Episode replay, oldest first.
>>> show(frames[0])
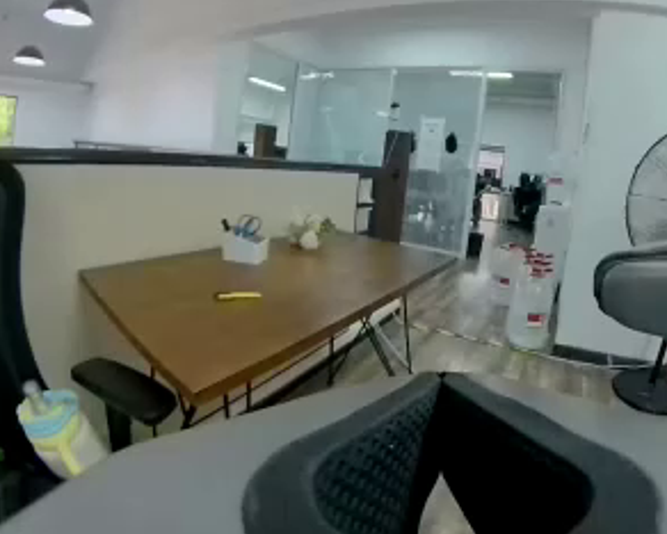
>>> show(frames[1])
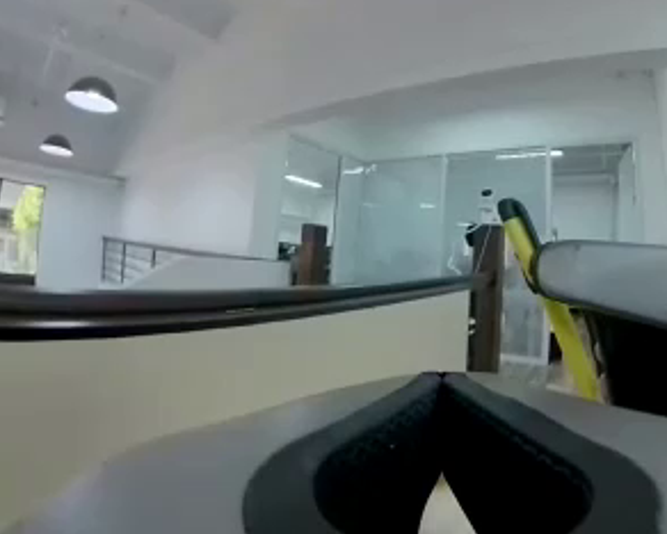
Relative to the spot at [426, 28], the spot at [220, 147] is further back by one hundred eighty-eight centimetres.
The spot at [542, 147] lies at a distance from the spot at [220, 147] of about three hundred forty-nine centimetres.
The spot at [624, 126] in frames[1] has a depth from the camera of two hundred thirty-two centimetres.
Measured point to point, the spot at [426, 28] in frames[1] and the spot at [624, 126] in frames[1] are two hundred twenty-six centimetres apart.
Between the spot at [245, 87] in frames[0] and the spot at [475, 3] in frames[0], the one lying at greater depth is the spot at [245, 87] in frames[0].
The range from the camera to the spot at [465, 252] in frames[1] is three hundred sixty centimetres.
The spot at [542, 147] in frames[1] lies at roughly two hundred ninety-two centimetres from the camera.
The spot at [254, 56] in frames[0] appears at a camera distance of three hundred eighty-eight centimetres.
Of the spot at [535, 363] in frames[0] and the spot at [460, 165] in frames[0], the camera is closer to the spot at [535, 363] in frames[0].
